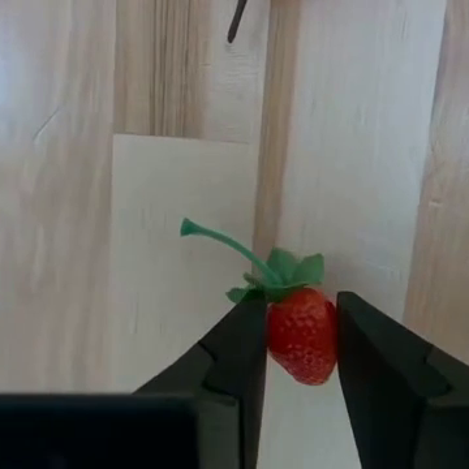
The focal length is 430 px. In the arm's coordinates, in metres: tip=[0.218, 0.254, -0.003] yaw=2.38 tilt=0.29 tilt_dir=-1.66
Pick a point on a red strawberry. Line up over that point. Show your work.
Red strawberry: at (301, 334)
Spot straight below the gripper: (303, 309)
Gap right in the image ~ 0.000 m
Gap up in the image ~ -0.003 m
Image right, in the arm's axes = (cos(yaw), sin(yaw)) = (cos(2.38), sin(2.38)) = (-0.724, 0.690)
Image up, in the arm's axes = (-sin(yaw), cos(yaw)) = (-0.690, -0.724)
Move = gap right * image right + gap up * image up = 0.000 * (-0.724, 0.690) + (-0.003) * (-0.690, -0.724) = (0.002, 0.002) m
Goal = tip + move = (0.218, 0.254) + (0.002, 0.002) = (0.220, 0.256) m
Distance to move = sqrt(0.002**2 + 0.002**2) = 0.003 m
Lined up already (within 0.02 m)? 0.003 < 0.02, so yes
